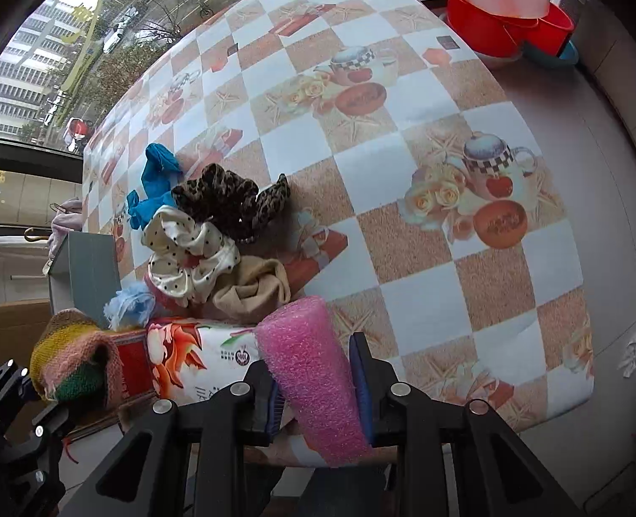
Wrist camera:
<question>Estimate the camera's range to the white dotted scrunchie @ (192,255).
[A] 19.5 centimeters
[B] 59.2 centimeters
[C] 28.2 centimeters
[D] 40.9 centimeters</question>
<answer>A</answer>
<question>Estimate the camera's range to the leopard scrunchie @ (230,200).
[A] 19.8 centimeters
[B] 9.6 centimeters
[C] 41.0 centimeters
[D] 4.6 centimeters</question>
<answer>A</answer>
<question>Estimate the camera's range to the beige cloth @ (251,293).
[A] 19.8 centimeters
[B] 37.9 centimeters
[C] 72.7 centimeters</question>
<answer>A</answer>
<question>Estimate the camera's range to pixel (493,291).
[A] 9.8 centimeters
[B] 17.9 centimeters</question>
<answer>B</answer>
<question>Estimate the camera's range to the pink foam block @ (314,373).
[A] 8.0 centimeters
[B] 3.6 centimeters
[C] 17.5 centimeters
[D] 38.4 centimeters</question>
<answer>A</answer>
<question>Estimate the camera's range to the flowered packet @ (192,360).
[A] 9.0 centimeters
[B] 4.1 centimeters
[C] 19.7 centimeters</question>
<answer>C</answer>
